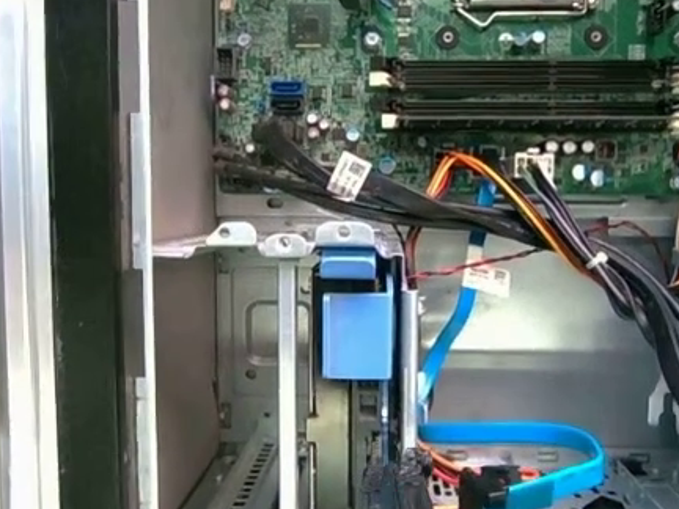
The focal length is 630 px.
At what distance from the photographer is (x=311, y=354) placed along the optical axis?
194 mm

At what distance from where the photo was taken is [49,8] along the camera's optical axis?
0.555 ft

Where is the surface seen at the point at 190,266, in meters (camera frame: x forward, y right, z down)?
(0.301, -0.071, 0.006)

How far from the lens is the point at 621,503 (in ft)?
0.98

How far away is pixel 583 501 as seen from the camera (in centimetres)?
30.1

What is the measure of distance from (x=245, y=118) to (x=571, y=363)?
0.721 ft

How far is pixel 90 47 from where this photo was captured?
6.66 inches

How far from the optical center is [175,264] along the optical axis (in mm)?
277

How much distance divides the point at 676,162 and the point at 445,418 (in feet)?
0.59

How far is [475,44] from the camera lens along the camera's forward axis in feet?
1.03

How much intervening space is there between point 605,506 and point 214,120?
0.895 ft

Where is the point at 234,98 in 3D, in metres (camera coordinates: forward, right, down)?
(0.322, -0.054, -0.081)

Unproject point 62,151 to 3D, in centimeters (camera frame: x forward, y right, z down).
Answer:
(17.2, -7.6, -2.8)

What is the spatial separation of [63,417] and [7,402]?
227 mm

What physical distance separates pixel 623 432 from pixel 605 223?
0.12 metres

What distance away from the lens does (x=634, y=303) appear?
0.26 metres

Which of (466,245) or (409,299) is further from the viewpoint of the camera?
(466,245)

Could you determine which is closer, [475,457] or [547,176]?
[547,176]

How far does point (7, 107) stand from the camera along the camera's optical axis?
1.161ft

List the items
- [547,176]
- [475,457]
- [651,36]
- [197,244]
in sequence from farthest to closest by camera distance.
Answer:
1. [475,457]
2. [651,36]
3. [547,176]
4. [197,244]

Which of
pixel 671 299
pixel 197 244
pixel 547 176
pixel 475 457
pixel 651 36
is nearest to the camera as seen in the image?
pixel 197 244

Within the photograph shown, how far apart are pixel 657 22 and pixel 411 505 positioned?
0.888 ft
